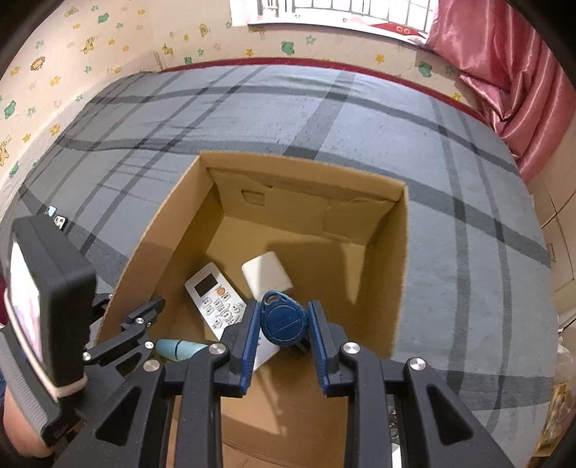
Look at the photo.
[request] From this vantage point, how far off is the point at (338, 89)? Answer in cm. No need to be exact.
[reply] 50 cm
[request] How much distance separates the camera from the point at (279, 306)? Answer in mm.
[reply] 117 mm
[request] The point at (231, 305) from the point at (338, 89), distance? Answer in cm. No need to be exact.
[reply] 61 cm
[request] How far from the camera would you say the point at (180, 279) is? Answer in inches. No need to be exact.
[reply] 9 in
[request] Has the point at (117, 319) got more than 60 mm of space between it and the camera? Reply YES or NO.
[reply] YES
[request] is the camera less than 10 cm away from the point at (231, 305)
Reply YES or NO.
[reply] NO
